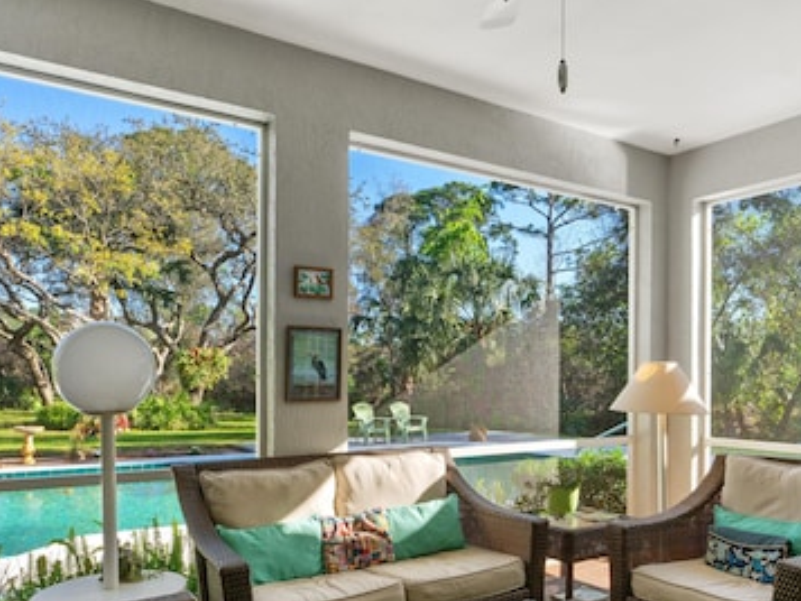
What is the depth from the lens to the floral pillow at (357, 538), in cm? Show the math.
Edges: (321, 553), (392, 541)
True size across the view ≈ 31.8 cm
Apparent size = √((392 - 321)² + (553 - 541)²) = 72 px
Focal length ≈ 700 px
Depth = focal length × true size / apparent size = 700 × 31.8 / 72 = 309.2 cm
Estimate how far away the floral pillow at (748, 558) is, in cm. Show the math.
Edges: (707, 537), (790, 553)
True size across the view ≈ 35.8 cm
Apparent size = √((790 - 707)² + (553 - 537)²) = 85 px
Depth = focal length × true size / apparent size = 700 × 35.8 / 85 = 294.8 cm
